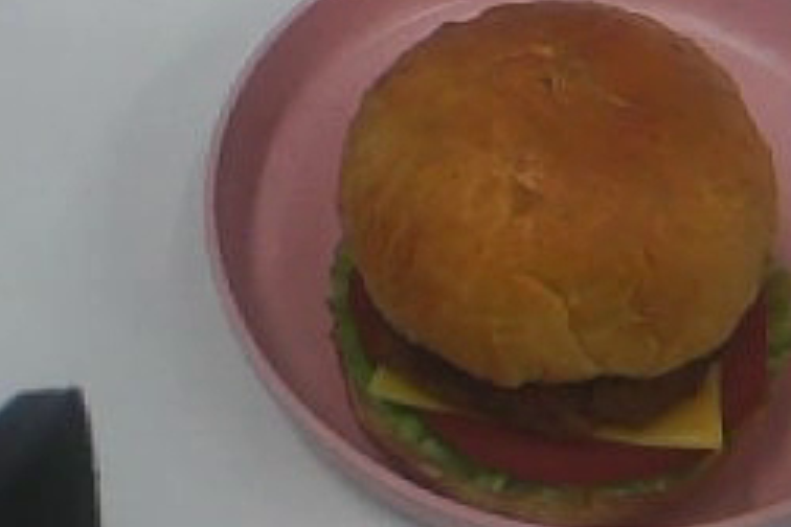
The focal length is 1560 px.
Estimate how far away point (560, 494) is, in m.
0.360
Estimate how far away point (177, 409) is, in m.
0.402
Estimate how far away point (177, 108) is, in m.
0.472
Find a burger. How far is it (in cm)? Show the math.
Pixel: (563, 324)
Endpoints: (565, 1), (565, 525)
Span in pixels = 525 − 1 = 524 px
Real span ≈ 12.2 cm
Distance = focal length × real span ÷ span in pixels = 1560 × 12.2 ÷ 524 = 36.3 cm
